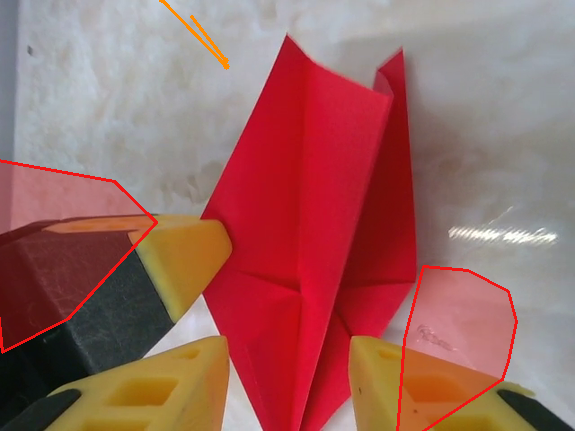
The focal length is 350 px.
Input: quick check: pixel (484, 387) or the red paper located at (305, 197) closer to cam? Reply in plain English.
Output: Pixel (484, 387) is the nearer one.
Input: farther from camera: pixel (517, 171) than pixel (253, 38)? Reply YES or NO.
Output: NO
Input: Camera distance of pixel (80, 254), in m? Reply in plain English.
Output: About 0.109 meters.
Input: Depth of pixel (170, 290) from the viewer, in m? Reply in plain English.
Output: Pixel (170, 290) sits about 0.117 meters away.
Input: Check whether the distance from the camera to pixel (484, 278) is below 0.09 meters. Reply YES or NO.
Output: NO
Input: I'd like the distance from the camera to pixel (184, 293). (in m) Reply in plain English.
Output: Roughly 0.121 meters.
